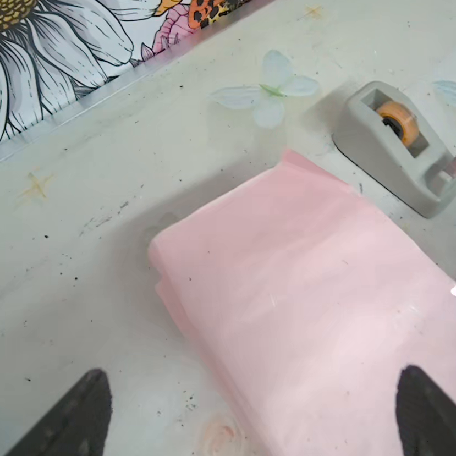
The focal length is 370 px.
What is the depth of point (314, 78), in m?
0.423
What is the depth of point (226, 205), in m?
0.247
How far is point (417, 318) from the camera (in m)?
0.209
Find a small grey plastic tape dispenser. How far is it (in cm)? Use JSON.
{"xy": [384, 136], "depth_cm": 31.9}
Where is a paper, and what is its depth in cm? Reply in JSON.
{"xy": [307, 298], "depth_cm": 21.4}
